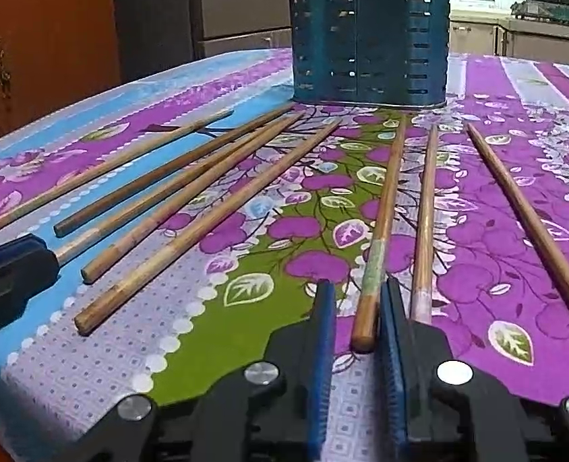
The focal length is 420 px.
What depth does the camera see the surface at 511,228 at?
15.9 cm, roughly.

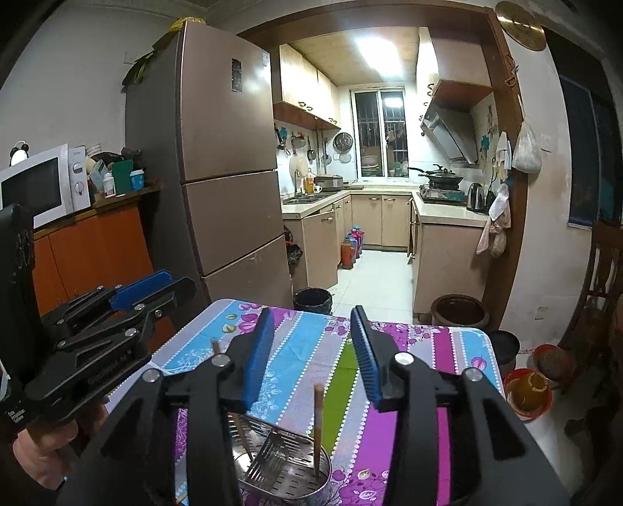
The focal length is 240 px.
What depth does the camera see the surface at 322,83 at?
221.1 cm, roughly.

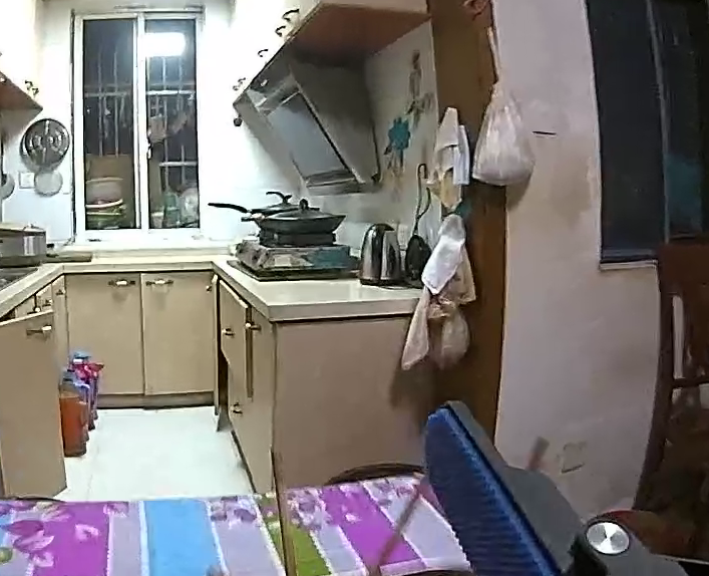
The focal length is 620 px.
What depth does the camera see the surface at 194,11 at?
333.4 cm, roughly.

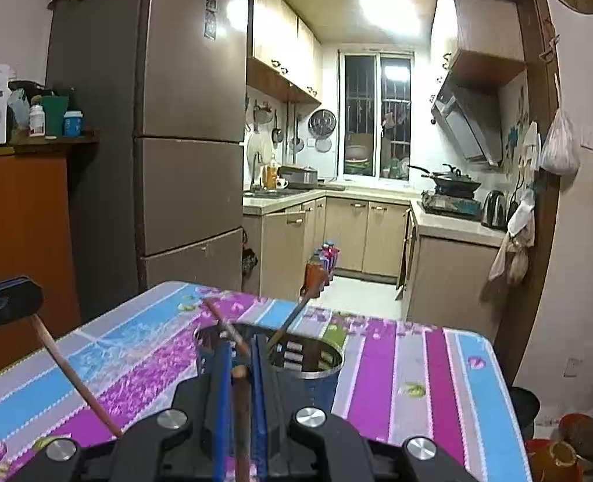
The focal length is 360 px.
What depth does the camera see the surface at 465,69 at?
165.6 cm, roughly.

